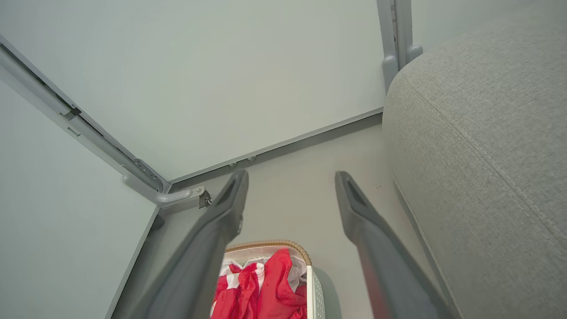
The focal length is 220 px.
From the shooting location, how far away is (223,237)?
7.9cm

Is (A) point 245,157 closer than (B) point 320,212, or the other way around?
(B) point 320,212

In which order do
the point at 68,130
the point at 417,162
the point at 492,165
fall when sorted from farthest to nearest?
1. the point at 68,130
2. the point at 417,162
3. the point at 492,165

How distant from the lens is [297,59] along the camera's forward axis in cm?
61.8

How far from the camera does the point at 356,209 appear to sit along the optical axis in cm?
8.4

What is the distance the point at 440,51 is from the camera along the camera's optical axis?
0.33 meters

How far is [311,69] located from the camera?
63.6 cm

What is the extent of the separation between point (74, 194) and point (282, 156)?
67.1cm

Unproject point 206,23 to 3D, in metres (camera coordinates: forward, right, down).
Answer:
(0.553, -0.198, -0.348)

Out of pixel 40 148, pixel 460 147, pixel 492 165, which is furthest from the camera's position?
pixel 40 148

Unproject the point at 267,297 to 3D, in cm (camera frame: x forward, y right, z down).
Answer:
(35.4, -2.6, 22.9)

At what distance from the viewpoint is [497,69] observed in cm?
24.8

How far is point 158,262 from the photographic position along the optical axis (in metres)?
0.76

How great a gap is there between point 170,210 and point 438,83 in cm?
101.3

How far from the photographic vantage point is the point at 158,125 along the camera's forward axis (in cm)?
76.3

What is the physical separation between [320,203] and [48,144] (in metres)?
0.79

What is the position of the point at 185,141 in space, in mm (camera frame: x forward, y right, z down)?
(812, -366, -62)

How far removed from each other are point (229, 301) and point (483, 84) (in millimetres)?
510

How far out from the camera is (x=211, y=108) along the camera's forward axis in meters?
0.72

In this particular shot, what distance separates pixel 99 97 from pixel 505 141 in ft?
3.15

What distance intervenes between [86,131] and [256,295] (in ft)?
2.55

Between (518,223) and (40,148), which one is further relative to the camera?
(40,148)

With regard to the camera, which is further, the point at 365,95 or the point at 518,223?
the point at 365,95
